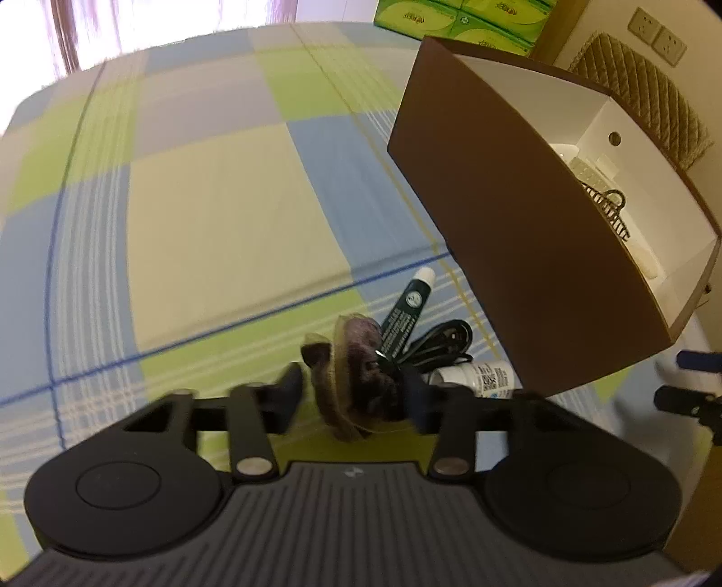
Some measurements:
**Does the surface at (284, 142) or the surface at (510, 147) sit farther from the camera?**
The surface at (284, 142).

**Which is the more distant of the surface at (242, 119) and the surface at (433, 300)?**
The surface at (242, 119).

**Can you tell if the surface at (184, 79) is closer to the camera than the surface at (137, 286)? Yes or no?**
No.

